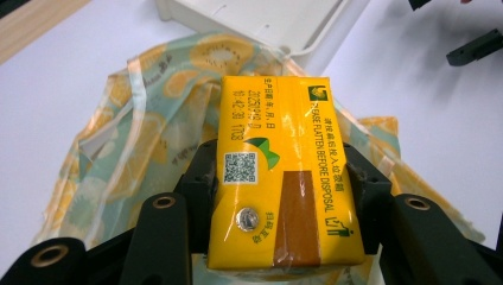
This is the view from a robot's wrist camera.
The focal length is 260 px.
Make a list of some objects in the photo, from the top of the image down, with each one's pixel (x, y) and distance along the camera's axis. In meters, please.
1. white plastic tray: [298, 27]; 0.316 m
2. patterned plastic bag: [152, 115]; 0.148 m
3. black plastic part: [370, 188]; 0.085 m
4. black plastic part: [421, 245]; 0.063 m
5. black plastic part: [158, 253]; 0.061 m
6. black plastic part: [59, 260]; 0.061 m

